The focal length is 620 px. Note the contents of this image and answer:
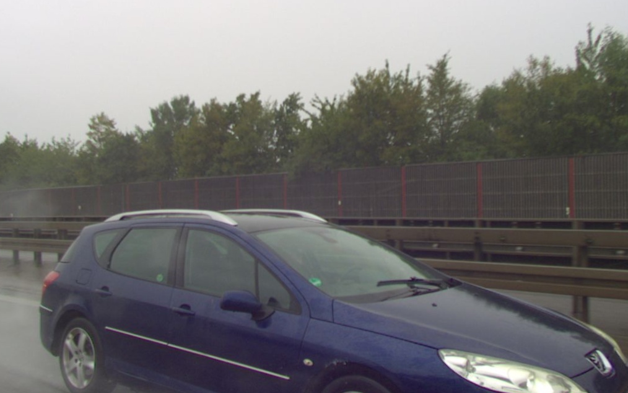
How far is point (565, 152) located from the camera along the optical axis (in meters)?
27.8

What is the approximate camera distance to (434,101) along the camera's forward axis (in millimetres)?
32561

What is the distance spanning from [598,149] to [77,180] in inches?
1680

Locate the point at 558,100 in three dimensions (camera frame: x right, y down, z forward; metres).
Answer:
(10.61, -4.04, 27.61)

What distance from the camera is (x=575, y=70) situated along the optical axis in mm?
32524

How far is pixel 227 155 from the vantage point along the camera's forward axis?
133ft

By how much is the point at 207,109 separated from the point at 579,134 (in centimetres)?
2536

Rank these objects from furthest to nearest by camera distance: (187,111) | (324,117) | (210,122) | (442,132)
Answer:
(187,111) → (210,122) → (324,117) → (442,132)

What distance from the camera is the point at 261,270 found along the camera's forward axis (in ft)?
19.2

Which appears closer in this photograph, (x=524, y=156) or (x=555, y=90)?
(x=555, y=90)

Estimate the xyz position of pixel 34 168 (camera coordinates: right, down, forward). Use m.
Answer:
(-29.15, -2.85, 62.84)

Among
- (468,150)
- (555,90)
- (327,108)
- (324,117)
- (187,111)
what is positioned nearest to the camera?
(555,90)

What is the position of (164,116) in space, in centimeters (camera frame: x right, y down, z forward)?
(-1120, -579, 4561)

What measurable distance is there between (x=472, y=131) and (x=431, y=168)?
14.6 feet

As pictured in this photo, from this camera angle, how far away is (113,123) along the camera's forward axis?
56.8 m

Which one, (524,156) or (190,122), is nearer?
(524,156)

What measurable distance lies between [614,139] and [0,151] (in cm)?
5882

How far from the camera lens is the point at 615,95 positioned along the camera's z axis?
1044 inches

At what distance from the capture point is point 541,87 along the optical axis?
3003cm

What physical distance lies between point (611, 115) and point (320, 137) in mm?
15049

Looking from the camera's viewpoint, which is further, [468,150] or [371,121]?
[371,121]

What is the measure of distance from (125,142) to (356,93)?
2243 cm

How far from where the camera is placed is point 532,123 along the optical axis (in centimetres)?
2768
